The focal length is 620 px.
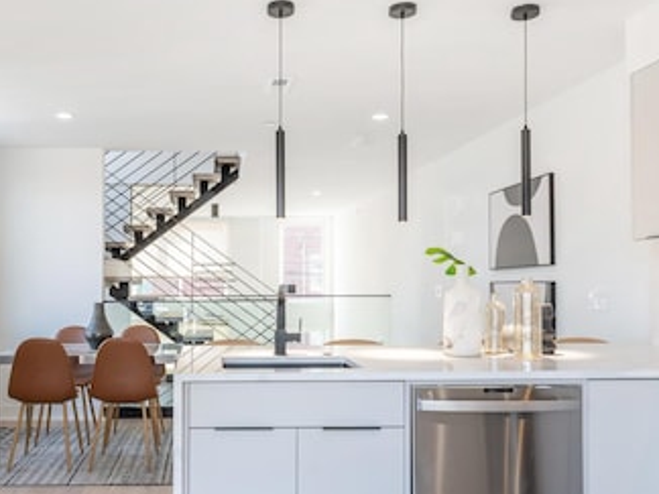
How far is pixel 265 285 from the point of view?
1237 centimetres

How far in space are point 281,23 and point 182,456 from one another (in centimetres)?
217

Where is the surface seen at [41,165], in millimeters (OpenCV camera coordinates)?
(-2700, -765, 5517)

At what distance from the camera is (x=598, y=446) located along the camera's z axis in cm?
247

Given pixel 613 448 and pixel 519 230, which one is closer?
pixel 613 448

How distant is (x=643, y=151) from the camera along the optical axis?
320cm

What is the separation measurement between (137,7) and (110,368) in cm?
229

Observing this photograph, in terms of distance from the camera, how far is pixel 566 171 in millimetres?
4540

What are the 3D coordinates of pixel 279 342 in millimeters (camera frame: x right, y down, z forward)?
(-231, 429, 2734)

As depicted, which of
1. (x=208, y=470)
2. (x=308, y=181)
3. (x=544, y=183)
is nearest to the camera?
(x=208, y=470)

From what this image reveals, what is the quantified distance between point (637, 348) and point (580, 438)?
42.4 inches

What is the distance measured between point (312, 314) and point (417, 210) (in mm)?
2171

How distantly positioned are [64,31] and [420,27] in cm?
183

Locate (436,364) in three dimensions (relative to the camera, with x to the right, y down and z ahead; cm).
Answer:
(41, 48, 254)

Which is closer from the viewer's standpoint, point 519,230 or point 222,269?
point 519,230

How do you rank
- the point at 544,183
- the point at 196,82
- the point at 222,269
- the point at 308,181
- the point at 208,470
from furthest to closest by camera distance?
1. the point at 222,269
2. the point at 308,181
3. the point at 544,183
4. the point at 196,82
5. the point at 208,470

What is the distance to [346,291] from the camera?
11841mm

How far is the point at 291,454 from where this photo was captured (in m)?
2.23

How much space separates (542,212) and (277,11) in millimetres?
2592

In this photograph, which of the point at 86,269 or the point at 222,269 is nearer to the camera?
the point at 86,269

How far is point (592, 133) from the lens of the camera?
14.1 ft

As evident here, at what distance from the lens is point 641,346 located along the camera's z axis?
11.4 ft

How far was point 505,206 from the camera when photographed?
5305 millimetres
